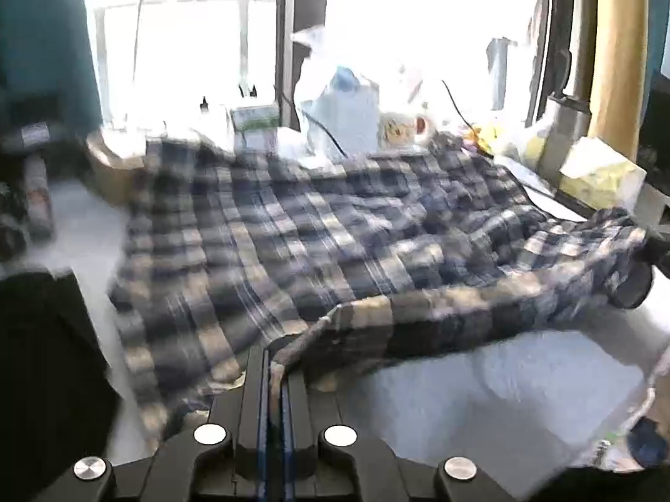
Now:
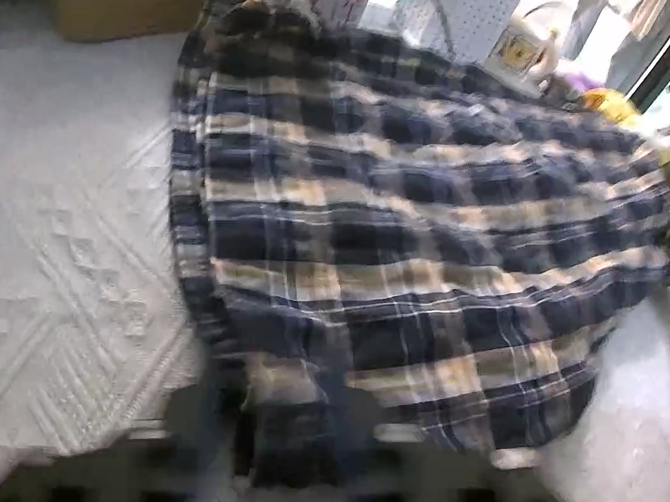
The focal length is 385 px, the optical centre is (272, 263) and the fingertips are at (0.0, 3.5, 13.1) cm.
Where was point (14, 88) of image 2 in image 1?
[92, 232]
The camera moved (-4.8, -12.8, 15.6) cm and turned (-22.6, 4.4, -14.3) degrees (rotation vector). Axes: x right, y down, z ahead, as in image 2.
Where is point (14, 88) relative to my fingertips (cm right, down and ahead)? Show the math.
In image 1: (92, 232)
Lens distortion: too large to triangulate
Depth ~ 16.5 cm
Right of the camera ~ -14.6 cm
Down from the camera ~ -9.9 cm
From the fingertips = (right, down, depth) - fingertips = (-14.6, -9.9, 16.5) - (0.0, 3.5, 13.1) = (-14.6, -13.4, 3.4) cm
Would closing now pinch that exact spot? no
